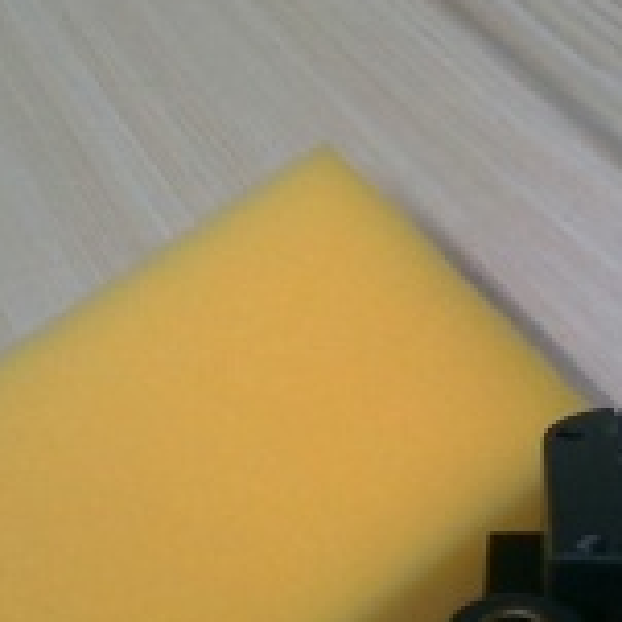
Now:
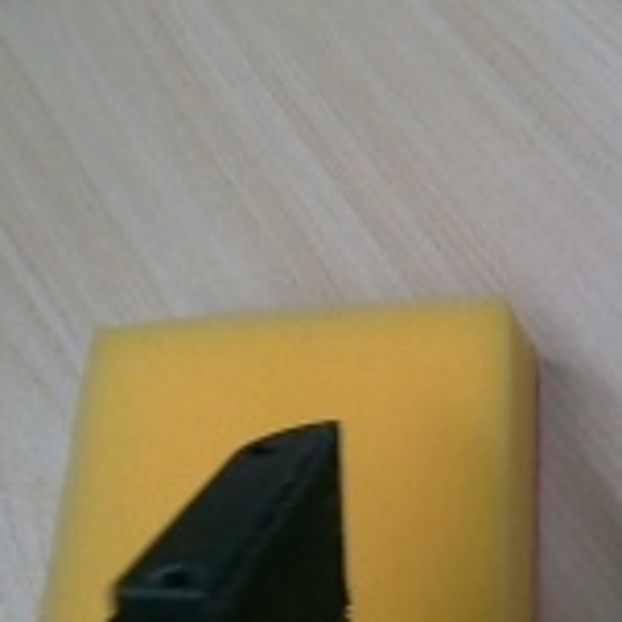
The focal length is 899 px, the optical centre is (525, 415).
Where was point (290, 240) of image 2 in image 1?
[56, 133]
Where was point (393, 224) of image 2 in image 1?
[148, 116]
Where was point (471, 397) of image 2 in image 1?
moved
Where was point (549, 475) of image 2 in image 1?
hidden
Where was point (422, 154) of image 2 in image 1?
[181, 62]
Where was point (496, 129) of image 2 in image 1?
[248, 40]
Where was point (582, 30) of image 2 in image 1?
out of view
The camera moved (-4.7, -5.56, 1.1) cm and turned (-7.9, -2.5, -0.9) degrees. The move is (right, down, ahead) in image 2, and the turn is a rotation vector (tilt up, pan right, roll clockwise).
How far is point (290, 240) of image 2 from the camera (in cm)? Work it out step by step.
Match in image 1: (56, 133)
Lens distortion: small
Without the rotation = (56, 133) rotated by (7.9, 2.5, 0.9) degrees = (86, -10)
Disparity in y = -10 - 240 = -250 px
Pixels from centre = -10 - 415 = -425 px
Depth = (focal length × move down - pixels from centre × move ahead) / disparity = (899 × (-5.56) - (-425) × 1.1) / (-250) = (-4998.44 - (-467.5)) / (-250) = -4530.94 / (-250) = 18.1 cm
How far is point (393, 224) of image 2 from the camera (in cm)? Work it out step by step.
Match in image 1: (148, 116)
Lens distortion: small
Without the rotation = (148, 116) rotated by (7.9, 2.5, 0.9) degrees = (179, -28)
Disparity in y = -28 - 224 = -252 px
Pixels from centre = -28 - 415 = -443 px
Depth = (focal length × move down - pixels from centre × move ahead) / disparity = (899 × (-5.56) - (-443) × 1.1) / (-252) = (-4998.44 - (-487.3)) / (-252) = -4511.14 / (-252) = 17.9 cm
